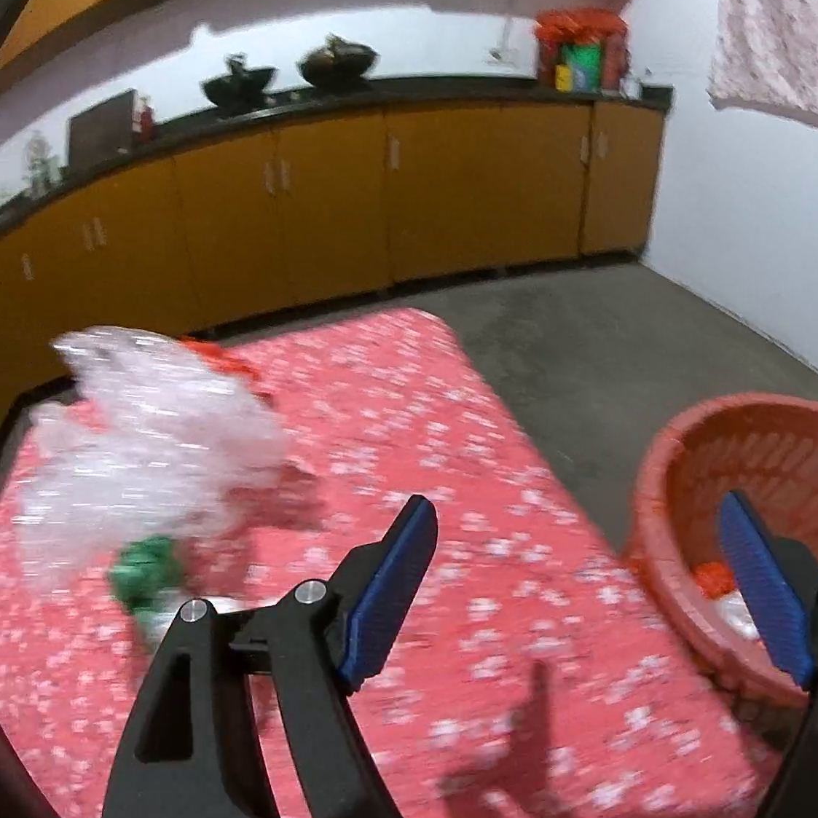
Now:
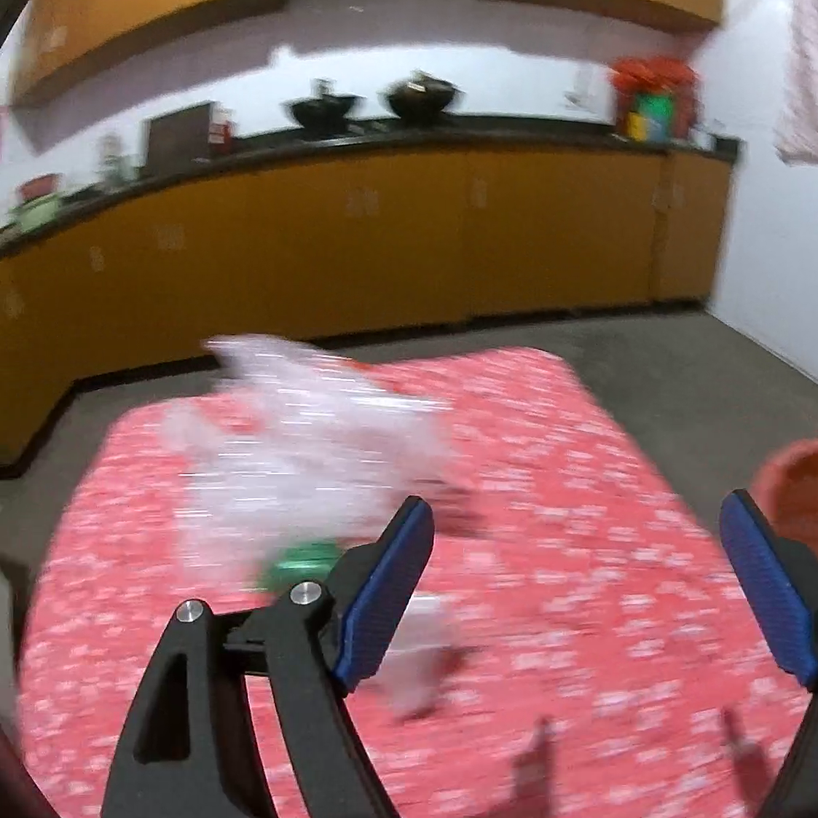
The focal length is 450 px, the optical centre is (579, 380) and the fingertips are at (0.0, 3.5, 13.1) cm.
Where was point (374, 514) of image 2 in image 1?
[202, 509]
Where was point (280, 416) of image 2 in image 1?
[117, 411]
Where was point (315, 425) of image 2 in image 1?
[145, 417]
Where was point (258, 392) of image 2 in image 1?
[99, 388]
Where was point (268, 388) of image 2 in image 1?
[107, 383]
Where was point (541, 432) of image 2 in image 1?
[400, 403]
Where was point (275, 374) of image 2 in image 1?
[113, 368]
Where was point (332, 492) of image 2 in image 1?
[162, 487]
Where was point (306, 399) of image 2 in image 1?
[139, 391]
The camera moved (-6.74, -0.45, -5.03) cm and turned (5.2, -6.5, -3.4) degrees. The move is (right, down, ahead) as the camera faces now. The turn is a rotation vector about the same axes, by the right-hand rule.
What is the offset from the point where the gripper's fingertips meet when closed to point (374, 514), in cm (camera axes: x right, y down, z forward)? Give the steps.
Same point in image 1: (202, 509)
Lens distortion: too large to triangulate
Estimated depth ≈ 20.3 cm
Right of the camera ≈ -10.4 cm
Down from the camera ≈ 6.8 cm
From the fingertips = (right, down, depth) − fingertips = (-10.4, 6.8, 20.3) − (0.0, 3.5, 13.1) = (-10.4, 3.3, 7.2) cm
Would the fingertips close on that exact spot? no
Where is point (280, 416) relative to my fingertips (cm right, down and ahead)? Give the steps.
Same point in image 1: (117, 411)
Lens distortion: too large to triangulate
Estimated depth ≈ 20.3 cm
Right of the camera ≈ -16.2 cm
Down from the camera ≈ 1.9 cm
From the fingertips = (right, down, depth) − fingertips = (-16.2, 1.9, 20.3) − (0.0, 3.5, 13.1) = (-16.2, -1.6, 7.2) cm
Would the fingertips close on that exact spot? no
